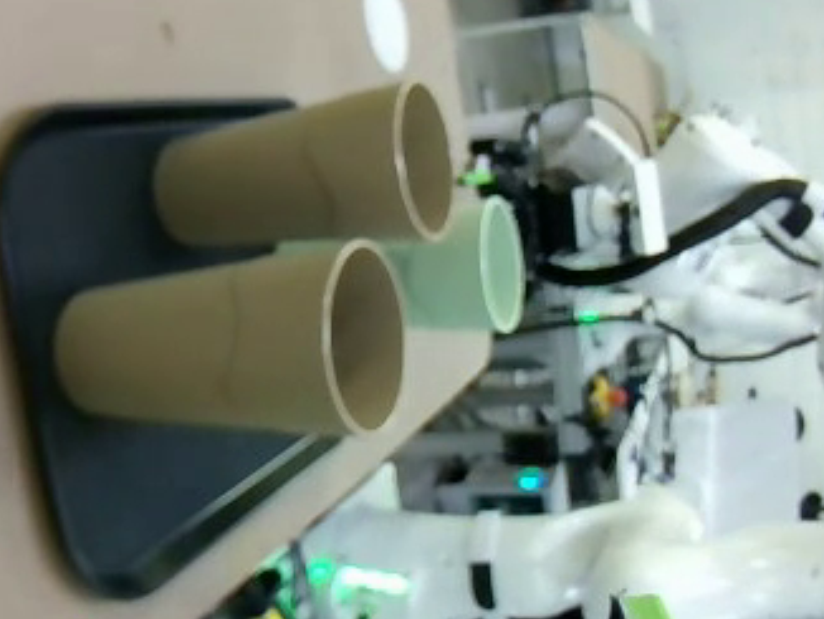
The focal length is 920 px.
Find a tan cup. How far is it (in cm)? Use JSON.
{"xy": [276, 342], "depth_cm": 37.2}
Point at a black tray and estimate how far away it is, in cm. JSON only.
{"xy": [140, 493], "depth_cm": 50.1}
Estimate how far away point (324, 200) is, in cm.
46.7
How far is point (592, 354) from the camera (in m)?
2.22
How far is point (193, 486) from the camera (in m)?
0.55
